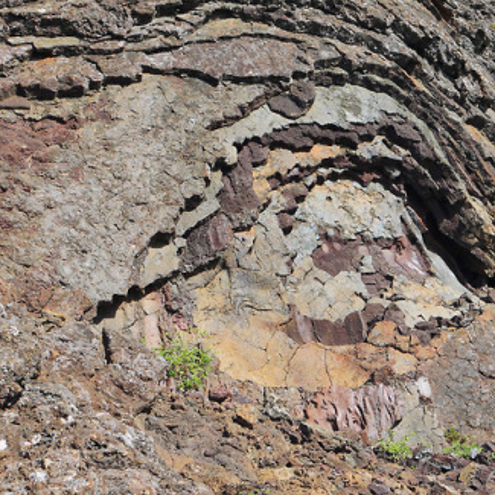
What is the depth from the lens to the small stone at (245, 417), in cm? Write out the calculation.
Edges: (247, 404), (247, 428)
Physical span parallel to the image plane: about 20.2 cm
Apparent span = 428 - 404 = 24 px
Focal length: about 750 px
Distance = focal length * physical span / apparent span = 750 * 20.2 / 24 = 631.2 cm
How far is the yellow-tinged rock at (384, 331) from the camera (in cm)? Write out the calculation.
Edges: (368, 334), (397, 333)
Physical span parallel to the image plane: about 32.7 cm
Apparent span = sqrt((397 - 368)^2 + (334 - 333)^2) = 29 px
Distance = focal length * physical span / apparent span = 750 * 32.7 / 29 = 845.7 cm
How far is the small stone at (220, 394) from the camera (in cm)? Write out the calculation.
Edges: (208, 394), (232, 394)
Physical span parallel to the image plane: about 20.6 cm
Apparent span = 232 - 208 = 24 px
Distance = focal length * physical span / apparent span = 750 * 20.6 / 24 = 643.8 cm
